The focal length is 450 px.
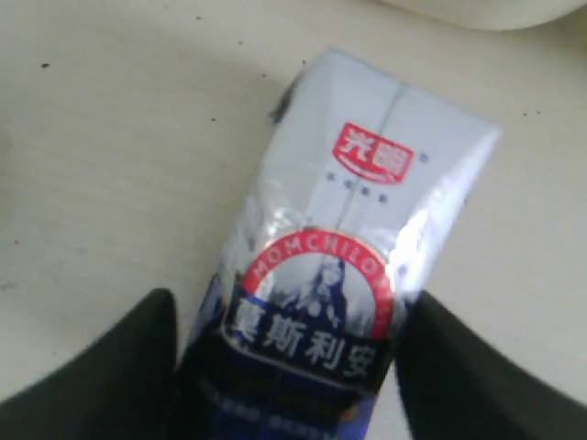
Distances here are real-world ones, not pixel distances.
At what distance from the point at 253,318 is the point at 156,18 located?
0.10 metres

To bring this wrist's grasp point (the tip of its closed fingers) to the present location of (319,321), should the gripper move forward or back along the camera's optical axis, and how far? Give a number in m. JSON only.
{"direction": "back", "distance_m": 0.024}

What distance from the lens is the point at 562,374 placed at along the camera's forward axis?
0.15 m

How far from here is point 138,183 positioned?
0.476 feet

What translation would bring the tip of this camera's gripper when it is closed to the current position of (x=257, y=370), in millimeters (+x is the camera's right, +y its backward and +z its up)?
(-7, 25, -4)

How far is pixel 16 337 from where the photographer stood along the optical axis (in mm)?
143

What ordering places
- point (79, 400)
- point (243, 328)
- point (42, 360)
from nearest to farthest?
point (79, 400) → point (243, 328) → point (42, 360)

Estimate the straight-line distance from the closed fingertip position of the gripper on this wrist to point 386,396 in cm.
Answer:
5.0

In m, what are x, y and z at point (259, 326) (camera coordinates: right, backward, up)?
(-0.007, -0.096, -0.027)

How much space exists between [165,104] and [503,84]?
110 mm

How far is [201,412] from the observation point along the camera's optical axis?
0.321 ft

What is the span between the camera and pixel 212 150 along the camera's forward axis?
0.479 feet

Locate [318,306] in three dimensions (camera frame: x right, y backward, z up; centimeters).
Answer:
(0.6, -9.7, -2.3)

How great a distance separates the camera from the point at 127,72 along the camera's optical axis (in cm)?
14.6

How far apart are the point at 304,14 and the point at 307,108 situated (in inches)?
2.41

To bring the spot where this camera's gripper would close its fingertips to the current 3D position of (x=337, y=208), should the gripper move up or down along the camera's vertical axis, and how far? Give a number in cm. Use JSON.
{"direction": "up", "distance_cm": 3.0}

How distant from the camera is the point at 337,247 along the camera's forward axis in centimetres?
9.7

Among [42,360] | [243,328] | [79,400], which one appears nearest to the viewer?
[79,400]

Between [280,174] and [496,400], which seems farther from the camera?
[280,174]

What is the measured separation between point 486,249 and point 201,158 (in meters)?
0.10

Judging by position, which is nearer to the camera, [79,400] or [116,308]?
[79,400]

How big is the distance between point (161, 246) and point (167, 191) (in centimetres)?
1.8

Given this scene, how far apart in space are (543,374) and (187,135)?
138 mm

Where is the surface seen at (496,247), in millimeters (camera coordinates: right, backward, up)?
(66, -147, -15)

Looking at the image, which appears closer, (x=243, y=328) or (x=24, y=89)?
(x=243, y=328)

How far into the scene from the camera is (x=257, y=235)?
10.1cm

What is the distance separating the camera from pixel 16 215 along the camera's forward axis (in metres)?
0.14
